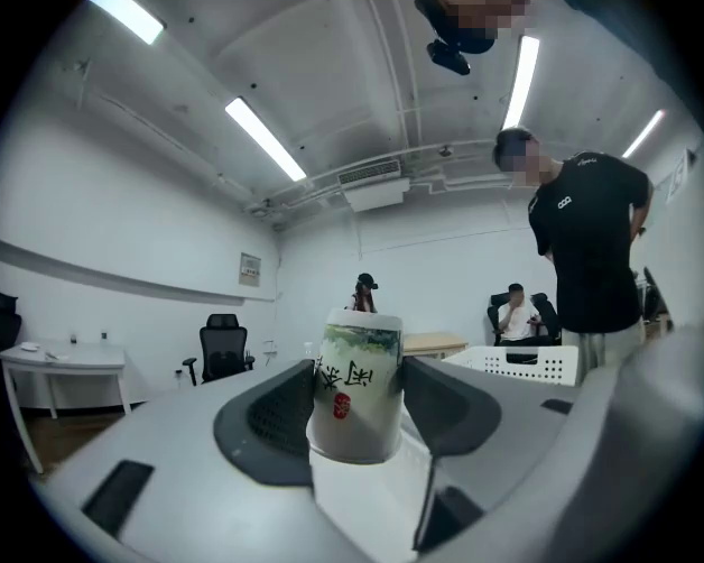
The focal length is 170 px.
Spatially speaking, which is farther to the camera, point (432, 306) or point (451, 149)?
point (432, 306)

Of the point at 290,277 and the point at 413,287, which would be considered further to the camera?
the point at 290,277

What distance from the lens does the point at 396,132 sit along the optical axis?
1.862 m

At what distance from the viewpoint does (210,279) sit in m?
1.994

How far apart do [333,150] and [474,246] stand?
102.22 inches

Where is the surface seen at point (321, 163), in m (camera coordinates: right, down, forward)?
(-0.496, -1.892, 2.358)

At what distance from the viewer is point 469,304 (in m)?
2.169

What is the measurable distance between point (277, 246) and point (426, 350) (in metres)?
3.332

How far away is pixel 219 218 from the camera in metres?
2.144

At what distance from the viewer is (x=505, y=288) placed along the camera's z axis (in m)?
1.997

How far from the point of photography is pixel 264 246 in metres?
3.047

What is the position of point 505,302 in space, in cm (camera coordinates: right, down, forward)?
(208.9, 29.3, 184.3)

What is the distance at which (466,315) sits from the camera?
84.84 inches

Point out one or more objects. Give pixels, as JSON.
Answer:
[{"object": "cup", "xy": [355, 385]}]

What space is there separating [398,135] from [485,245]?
2.094 m

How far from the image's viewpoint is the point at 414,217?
2.655m

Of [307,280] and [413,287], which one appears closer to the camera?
[413,287]

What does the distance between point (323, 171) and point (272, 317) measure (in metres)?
2.844
